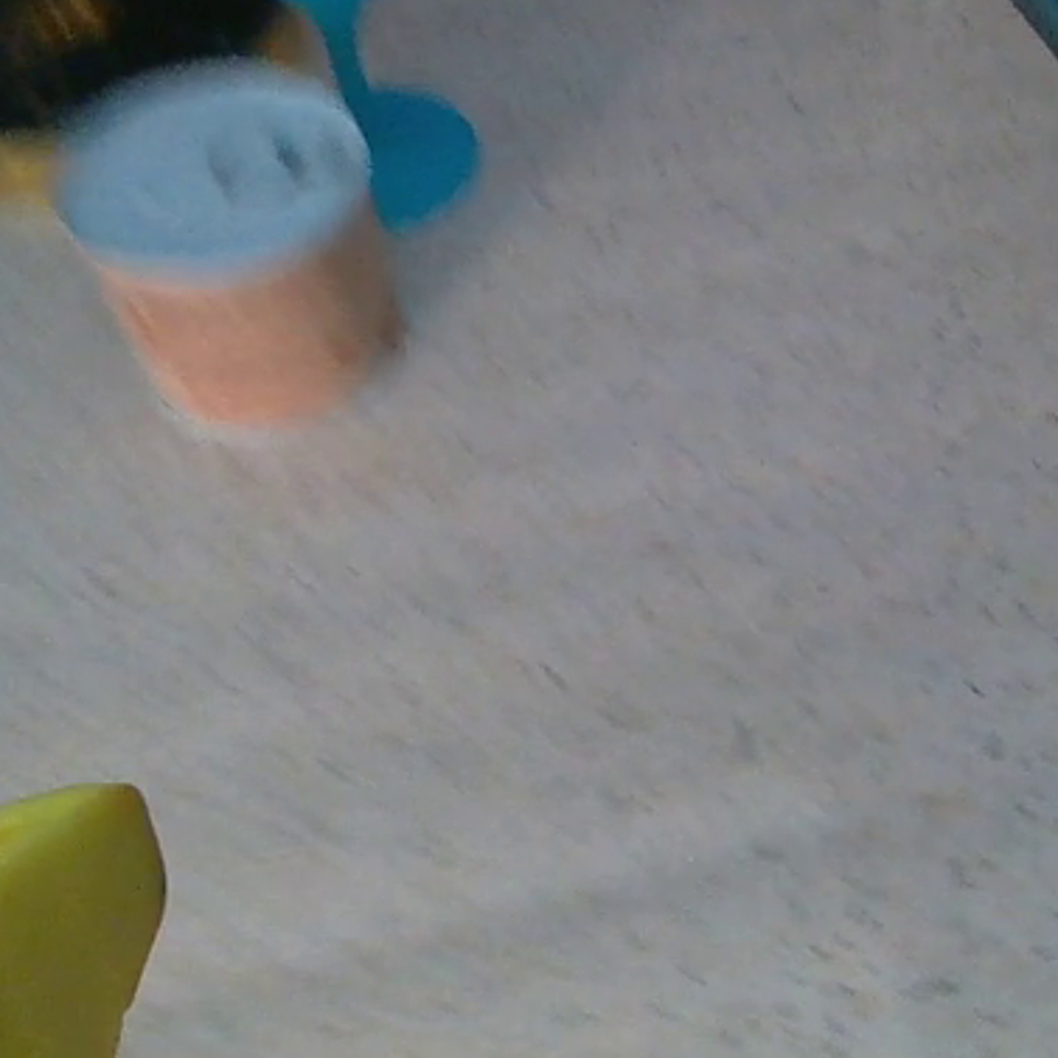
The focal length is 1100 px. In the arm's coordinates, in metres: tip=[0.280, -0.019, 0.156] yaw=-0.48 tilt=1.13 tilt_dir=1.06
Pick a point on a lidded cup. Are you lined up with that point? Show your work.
Lidded cup: at (234, 270)
Spot straight below the gripper: below the image
Gap right in the image ≈ -0.101 m
Gap up in the image ≈ 0.156 m
Image right, in the arm's axes = (cos(yaw), sin(yaw)) = (cos(-0.48), sin(-0.48)) = (0.887, -0.462)
Image up, in the arm's axes = (-sin(yaw), cos(yaw)) = (0.462, 0.887)
Move = gap right × image right + gap up × image up = -0.101 × (0.887, -0.462) + 0.156 × (0.462, 0.887) = (-0.018, 0.185) m
Goal = tip + move = (0.280, -0.019) + (-0.018, 0.185) = (0.262, 0.166) m
Distance to move = √((-0.018)² + 0.185²) = 0.186 m
Lined up (within 0.02 m)? 0.186 ≥ 0.02, so no
